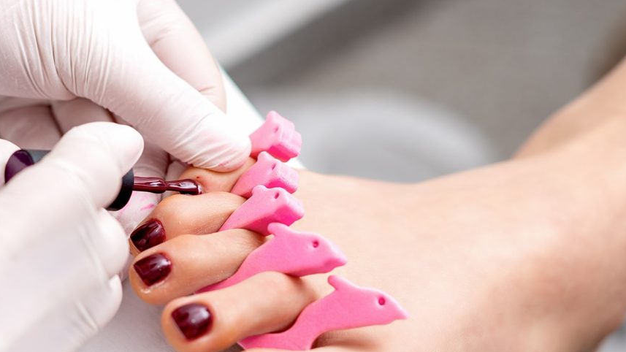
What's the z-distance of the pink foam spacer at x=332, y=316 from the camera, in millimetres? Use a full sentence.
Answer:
In this image, the depth of the pink foam spacer at x=332, y=316 is roughly 370 millimetres.
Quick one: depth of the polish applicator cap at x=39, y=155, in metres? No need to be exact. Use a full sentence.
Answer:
The polish applicator cap at x=39, y=155 appears at a camera distance of 0.37 metres.
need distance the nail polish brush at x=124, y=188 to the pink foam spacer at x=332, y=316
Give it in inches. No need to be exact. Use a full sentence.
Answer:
Measured in 3D, the distance from the nail polish brush at x=124, y=188 to the pink foam spacer at x=332, y=316 is 3 inches.
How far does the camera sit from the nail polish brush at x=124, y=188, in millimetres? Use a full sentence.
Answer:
From the viewpoint of this photo, the nail polish brush at x=124, y=188 is 375 millimetres away.
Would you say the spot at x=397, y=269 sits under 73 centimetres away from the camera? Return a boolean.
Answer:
true
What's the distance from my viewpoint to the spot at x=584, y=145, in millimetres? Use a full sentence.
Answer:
The depth of the spot at x=584, y=145 is 506 millimetres.
